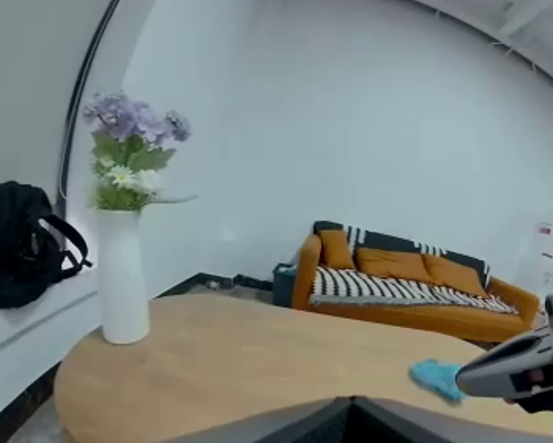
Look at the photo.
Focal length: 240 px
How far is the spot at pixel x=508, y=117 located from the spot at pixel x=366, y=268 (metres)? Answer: ~1.918 m
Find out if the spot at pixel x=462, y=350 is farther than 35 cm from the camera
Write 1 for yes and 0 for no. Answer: 1
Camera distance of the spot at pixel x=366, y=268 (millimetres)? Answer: Roughly 1422 mm.
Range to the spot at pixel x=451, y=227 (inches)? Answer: 64.2 in.
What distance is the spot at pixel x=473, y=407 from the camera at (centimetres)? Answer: Estimated at 24.5 cm.
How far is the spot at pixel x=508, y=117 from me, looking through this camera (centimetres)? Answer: Around 147.8 cm.
